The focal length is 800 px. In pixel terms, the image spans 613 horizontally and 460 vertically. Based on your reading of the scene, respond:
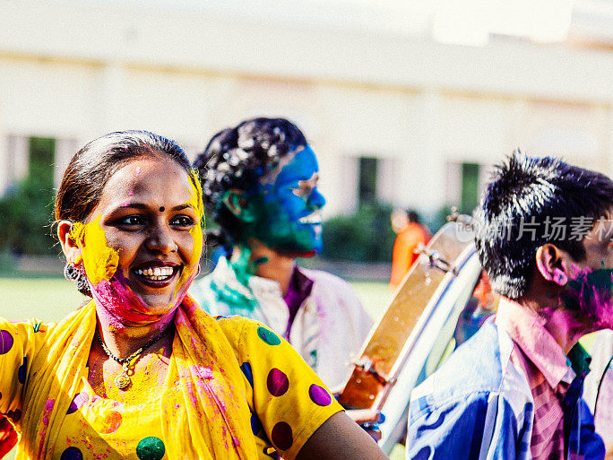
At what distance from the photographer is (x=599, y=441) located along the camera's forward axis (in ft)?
7.53

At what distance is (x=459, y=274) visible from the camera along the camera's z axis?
266 centimetres

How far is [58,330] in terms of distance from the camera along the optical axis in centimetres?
185

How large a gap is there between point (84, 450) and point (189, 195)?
0.61m

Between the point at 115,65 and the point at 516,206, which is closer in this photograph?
the point at 516,206

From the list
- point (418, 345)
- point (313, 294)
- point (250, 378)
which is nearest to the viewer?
point (250, 378)

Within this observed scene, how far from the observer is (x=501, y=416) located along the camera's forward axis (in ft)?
6.82

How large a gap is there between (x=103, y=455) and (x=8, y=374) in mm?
294

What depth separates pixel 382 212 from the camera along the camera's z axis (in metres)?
19.2

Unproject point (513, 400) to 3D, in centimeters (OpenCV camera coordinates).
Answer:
(54, 44, 211)

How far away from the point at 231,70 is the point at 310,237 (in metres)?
15.5

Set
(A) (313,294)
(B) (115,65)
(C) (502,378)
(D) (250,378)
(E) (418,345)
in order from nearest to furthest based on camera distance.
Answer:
(D) (250,378) → (C) (502,378) → (E) (418,345) → (A) (313,294) → (B) (115,65)

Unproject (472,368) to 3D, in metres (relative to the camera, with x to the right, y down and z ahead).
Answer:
(0.45, 0.38, 2.19)

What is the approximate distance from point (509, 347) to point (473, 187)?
18848 millimetres

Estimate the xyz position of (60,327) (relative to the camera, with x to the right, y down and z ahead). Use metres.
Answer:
(-0.57, 0.23, 1.86)

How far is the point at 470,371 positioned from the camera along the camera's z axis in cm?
219

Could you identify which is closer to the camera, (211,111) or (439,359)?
(439,359)

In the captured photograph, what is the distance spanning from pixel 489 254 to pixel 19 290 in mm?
10311

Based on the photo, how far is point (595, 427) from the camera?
93.2 inches

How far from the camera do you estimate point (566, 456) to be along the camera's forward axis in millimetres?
2228

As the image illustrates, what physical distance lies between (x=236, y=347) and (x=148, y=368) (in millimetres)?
201

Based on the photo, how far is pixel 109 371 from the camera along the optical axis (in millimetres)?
1797

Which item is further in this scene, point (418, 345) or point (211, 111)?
point (211, 111)
